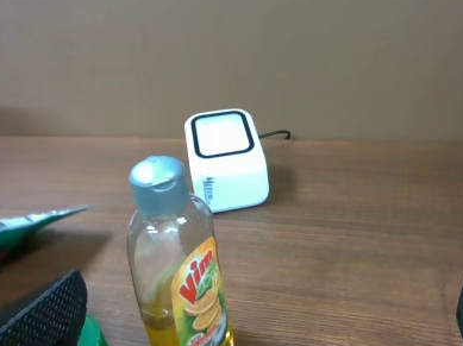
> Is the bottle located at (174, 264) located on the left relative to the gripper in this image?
Yes.
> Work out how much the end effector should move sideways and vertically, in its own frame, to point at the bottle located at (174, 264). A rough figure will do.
6 cm left, then 9 cm down.
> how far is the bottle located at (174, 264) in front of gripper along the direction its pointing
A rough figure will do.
~11 cm.
